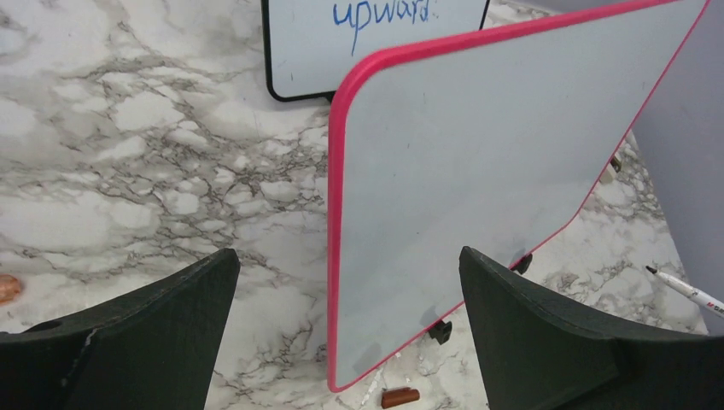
Along the viewing direction, how far away is the white marker at x=695, y=295 in mm? Answer in a sentence. From the lens, the white marker at x=695, y=295 is about 266 millimeters away.
Along the viewing direction, how far away is the brown marker cap at x=405, y=392 in mm? Answer in a sentence. From the lens, the brown marker cap at x=405, y=392 is about 376 millimeters away.
Please report the left/right offset of the white marker at x=695, y=295 from the gripper. Measure in mm. Answer in a sentence. Measured sideways from the fingers, the position of the white marker at x=695, y=295 is 248 millimeters to the right.
Where is the brown marker cap at x=405, y=392 left-right relative to the gripper fingers, and how far in mm? Answer in a sentence. The arm's lateral step to align the jaws with the brown marker cap at x=405, y=392 is 49 millimeters to the right.
